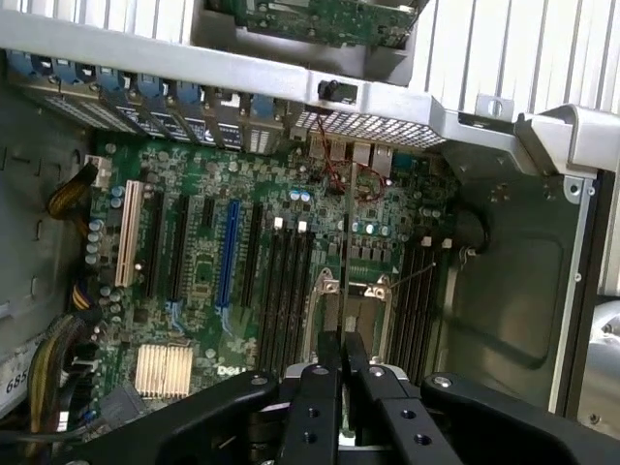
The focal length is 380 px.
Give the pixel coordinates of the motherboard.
[195, 292]
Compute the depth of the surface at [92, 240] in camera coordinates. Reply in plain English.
The distance from the camera to the surface at [92, 240] is 12.4 in.
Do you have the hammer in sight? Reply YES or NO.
NO
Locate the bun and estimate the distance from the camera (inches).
I can't tell, because I don't see any bun.
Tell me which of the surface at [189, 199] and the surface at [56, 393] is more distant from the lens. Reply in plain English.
Between the surface at [189, 199] and the surface at [56, 393], the object deeper in the scene is the surface at [189, 199].
